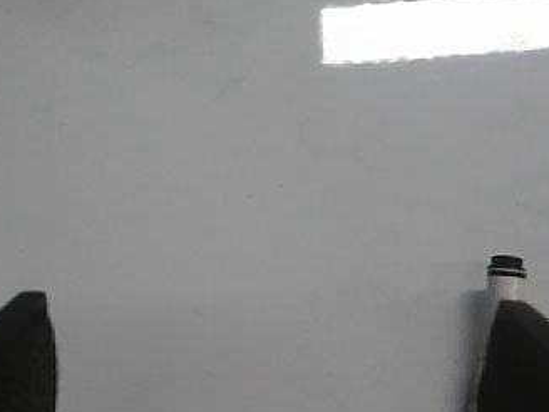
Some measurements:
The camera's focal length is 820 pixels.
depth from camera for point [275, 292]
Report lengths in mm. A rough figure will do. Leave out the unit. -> 372
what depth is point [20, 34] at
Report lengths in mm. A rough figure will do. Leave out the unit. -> 402
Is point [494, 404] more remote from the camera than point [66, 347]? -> no
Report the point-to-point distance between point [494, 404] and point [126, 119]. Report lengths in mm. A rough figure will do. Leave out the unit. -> 304
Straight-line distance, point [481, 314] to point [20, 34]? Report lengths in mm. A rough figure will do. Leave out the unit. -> 254
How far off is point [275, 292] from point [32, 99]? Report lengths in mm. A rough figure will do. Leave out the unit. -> 149
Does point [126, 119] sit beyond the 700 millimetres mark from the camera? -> no
